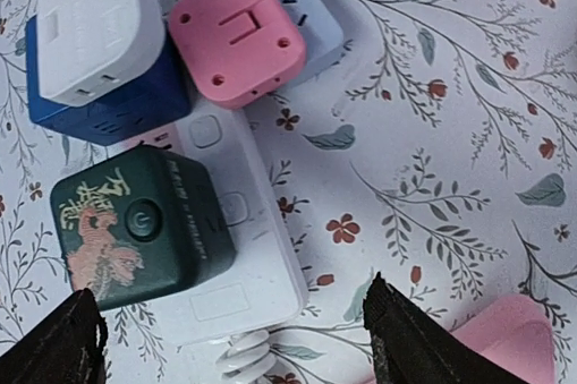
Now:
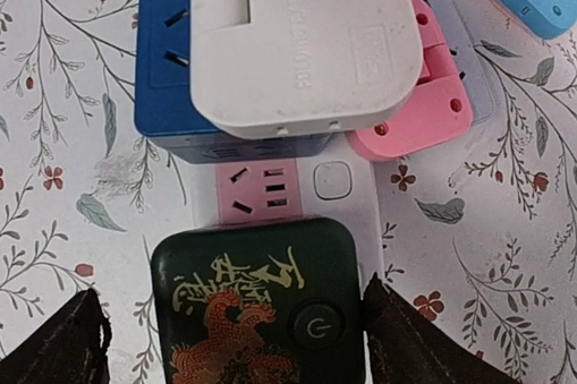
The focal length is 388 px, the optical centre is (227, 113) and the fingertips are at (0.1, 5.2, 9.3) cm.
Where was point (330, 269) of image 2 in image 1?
[144, 176]
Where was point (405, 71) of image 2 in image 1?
[128, 30]
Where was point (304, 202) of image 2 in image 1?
[186, 153]
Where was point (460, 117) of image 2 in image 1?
[290, 50]
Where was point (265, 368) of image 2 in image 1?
[120, 259]
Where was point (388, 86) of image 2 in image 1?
[120, 43]
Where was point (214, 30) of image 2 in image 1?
[44, 46]
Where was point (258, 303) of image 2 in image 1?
[106, 211]
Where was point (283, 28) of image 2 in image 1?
[72, 31]
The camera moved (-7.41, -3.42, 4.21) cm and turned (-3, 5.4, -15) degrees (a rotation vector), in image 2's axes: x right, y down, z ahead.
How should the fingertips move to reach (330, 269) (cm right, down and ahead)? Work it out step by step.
Same point in image 1: (144, 176)
Lens distortion: large, but it mostly cancels out here
Without the rotation = (144, 176) rotated by (3, -5.4, 15) degrees = (95, 128)
Parallax in x = 95 − 330 = -235 px
Pixels from centre = 95 − 227 = -132 px
Depth = (focal length × move right − pixels from centre × move ahead) / parallax = (388 × (-7.41) − (-132) × 4.21) / (-235) = (-2875.08 − (-555.72)) / (-235) = -2319.36 / (-235) = 9.9 cm
Right of the camera ≈ 2.8 cm
Down from the camera ≈ 4.3 cm
Offset = (right, down, depth) − fingertips = (2.8, 4.3, 9.9) − (0.1, 5.2, 9.3) = (2.7, -0.9, 0.6) cm
Between the fingers? maybe
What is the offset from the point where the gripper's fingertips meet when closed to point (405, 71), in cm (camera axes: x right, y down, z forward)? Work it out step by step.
Same point in image 1: (128, 30)
Lens distortion: large, but it mostly cancels out here
Without the rotation = (128, 30) rotated by (3, -5.4, 15) degrees = (116, -23)
Parallax in x = 116 − 405 = -289 px
Pixels from centre = 116 − 227 = -111 px
Depth = (focal length × move right − pixels from centre × move ahead) / parallax = (388 × (-7.41) − (-111) × 4.21) / (-289) = (-2875.08 − (-467.31)) / (-289) = -2407.77 / (-289) = 8.3 cm
Right of the camera ≈ 4.1 cm
Down from the camera ≈ -1.0 cm
Offset = (right, down, depth) − fingertips = (4.1, -1.0, 8.3) − (0.1, 5.2, 9.3) = (4.0, -6.2, -1.0) cm
Between the fingers? no
